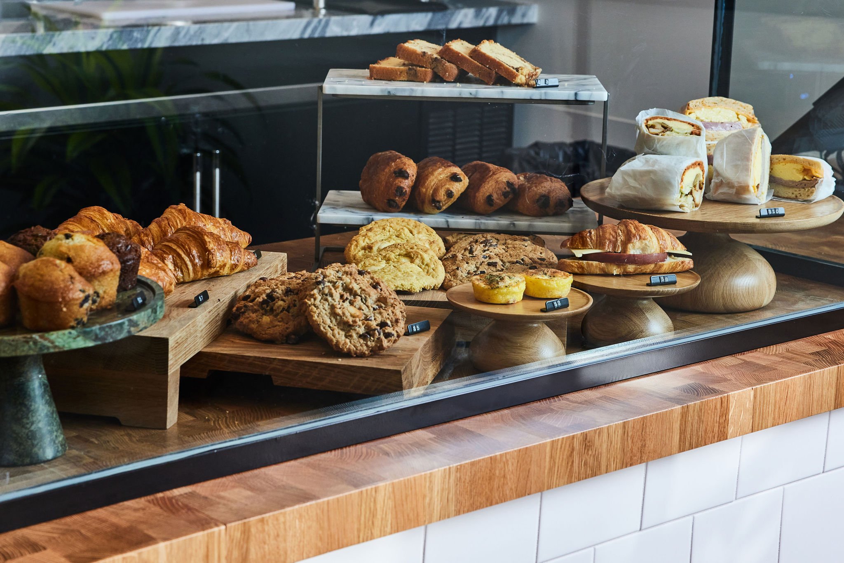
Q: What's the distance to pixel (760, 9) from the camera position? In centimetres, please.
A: 206 centimetres
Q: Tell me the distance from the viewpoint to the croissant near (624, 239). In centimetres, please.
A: 186 centimetres
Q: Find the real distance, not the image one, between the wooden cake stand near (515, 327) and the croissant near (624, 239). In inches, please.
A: 9 inches
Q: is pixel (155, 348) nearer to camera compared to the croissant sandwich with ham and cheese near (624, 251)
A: yes
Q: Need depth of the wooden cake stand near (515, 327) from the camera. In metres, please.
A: 1.73 metres
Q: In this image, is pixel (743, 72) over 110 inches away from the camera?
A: no
